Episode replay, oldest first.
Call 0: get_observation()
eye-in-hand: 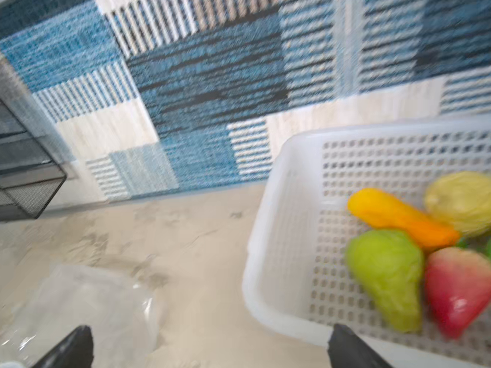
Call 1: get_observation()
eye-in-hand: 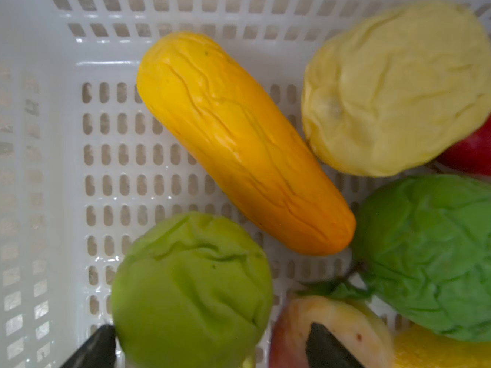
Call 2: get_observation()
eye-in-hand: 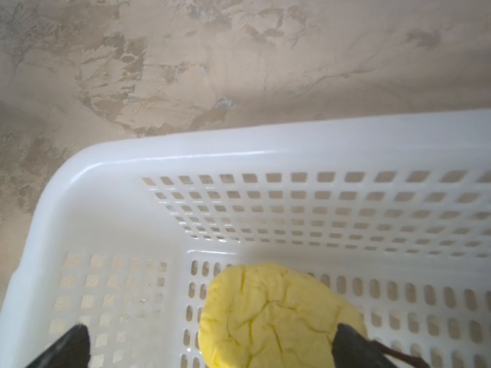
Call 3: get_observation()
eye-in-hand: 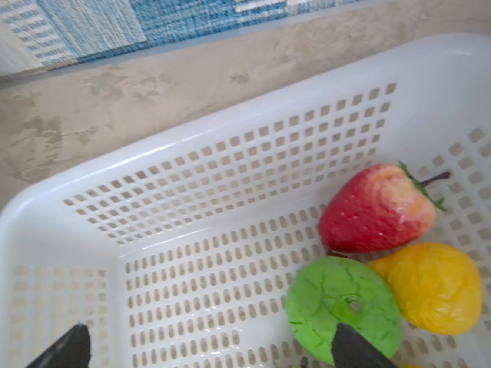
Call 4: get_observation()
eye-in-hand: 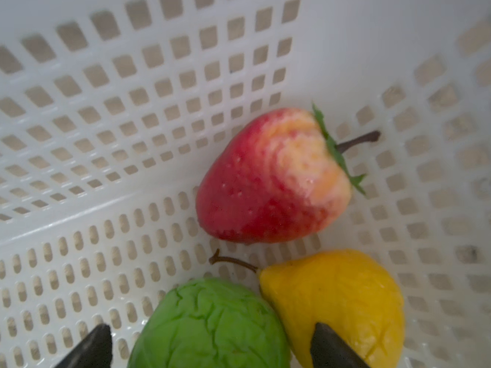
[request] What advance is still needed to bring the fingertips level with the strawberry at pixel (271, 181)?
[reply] About 3.3 centimeters.
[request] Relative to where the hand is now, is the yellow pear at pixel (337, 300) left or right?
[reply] Should be right.
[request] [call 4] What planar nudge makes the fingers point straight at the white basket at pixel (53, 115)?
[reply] It needs 5.5 centimeters left and 7.2 centimeters up.
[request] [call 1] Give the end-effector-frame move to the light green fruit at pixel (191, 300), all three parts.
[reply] Travel 0.6 centimeters left, 2.2 centimeters up and 0.1 centimeters back.
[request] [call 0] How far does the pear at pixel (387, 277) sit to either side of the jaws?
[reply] Should be 16.6 centimeters right.
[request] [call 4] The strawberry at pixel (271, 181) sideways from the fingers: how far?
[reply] My estimate is 2.6 centimeters right.
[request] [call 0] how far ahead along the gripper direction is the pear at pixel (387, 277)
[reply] Roughly 11.4 centimeters.
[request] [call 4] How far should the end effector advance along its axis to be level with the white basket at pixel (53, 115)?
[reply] I'd say 3.2 centimeters.
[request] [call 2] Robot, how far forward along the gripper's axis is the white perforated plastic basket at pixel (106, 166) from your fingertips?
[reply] 5.5 centimeters.
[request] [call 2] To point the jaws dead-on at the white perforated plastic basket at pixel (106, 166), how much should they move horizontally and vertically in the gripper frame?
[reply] It needs 5.0 centimeters left and 4.6 centimeters up.
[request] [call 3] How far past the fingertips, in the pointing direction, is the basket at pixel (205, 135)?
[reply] 10.8 centimeters more.
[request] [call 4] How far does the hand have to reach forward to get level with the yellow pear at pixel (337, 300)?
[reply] About 0.9 centimeters, forward only.
